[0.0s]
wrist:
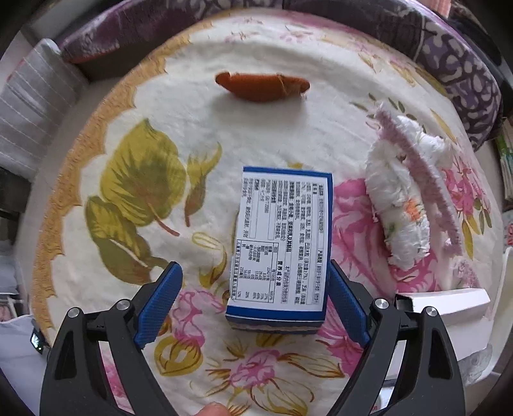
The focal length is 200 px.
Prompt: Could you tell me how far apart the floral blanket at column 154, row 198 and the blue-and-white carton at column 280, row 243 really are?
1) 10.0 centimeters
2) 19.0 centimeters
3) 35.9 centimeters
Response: 1

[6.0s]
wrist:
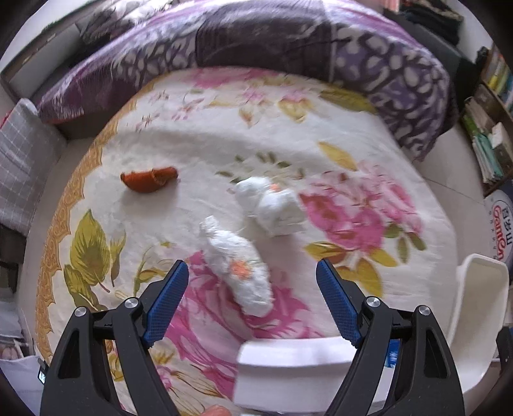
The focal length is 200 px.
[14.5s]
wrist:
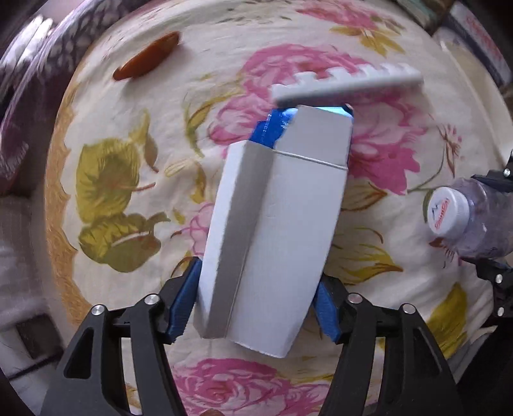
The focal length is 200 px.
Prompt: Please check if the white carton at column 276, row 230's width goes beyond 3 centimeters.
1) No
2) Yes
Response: 2

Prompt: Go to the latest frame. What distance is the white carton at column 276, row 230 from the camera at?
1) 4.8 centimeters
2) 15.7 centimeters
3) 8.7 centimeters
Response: 3

